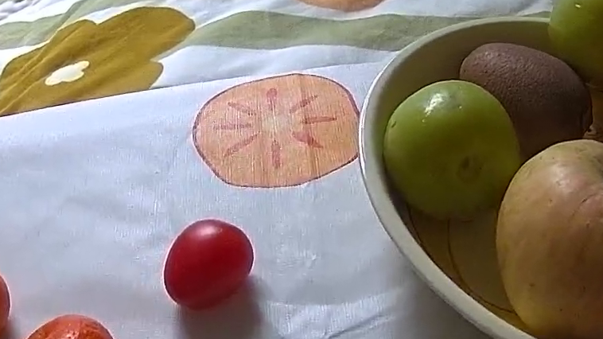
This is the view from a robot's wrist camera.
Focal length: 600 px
(1) With sorted(objs, key=lambda o: o.x), would the cream bowl seen at (420,255) appear after or before a detection at the image's centre column?
Solution: after
(2) Using clock directions with 12 straight ahead, is the red tomato seen at (209,263) nearer 3 o'clock or 9 o'clock for someone behind the camera facing the same way?
Solution: 9 o'clock
